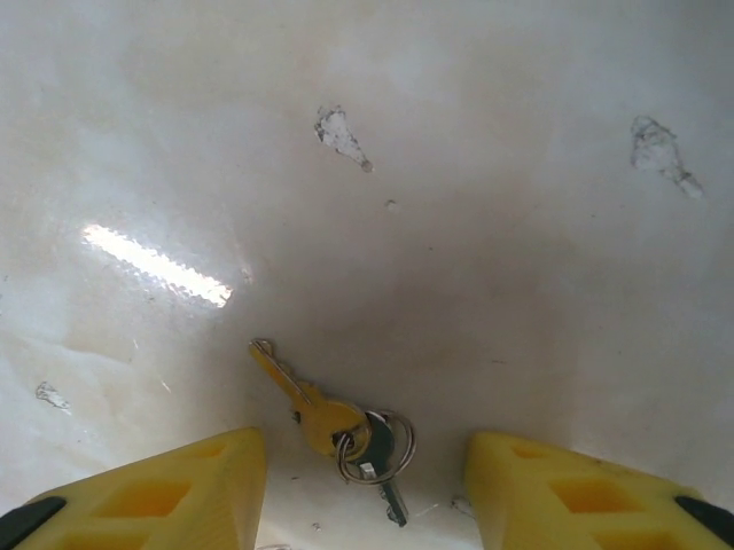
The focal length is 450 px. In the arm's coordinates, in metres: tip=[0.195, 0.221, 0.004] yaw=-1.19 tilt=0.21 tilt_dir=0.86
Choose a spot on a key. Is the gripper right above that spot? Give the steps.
Key: pixel (296, 391)
Spot straight below the gripper: (370, 450)
Error right in the image ~ -0.014 m
Error up in the image ~ 0.013 m
Image right, in the arm's axes = (cos(yaw), sin(yaw)) = (cos(-1.19), sin(-1.19)) = (0.372, -0.928)
Image up, in the arm's axes = (-sin(yaw), cos(yaw)) = (0.928, 0.372)
Move = error right * image right + error up * image up = -0.014 * (0.372, -0.928) + 0.013 * (0.928, 0.372) = (0.007, 0.018) m
Target = tip + move = (0.195, 0.221) + (0.007, 0.018) = (0.202, 0.239) m
Distance to move = sqrt(0.007**2 + 0.018**2) = 0.019 m
Lined up (within 0.02 m)? 0.019 < 0.02, so yes
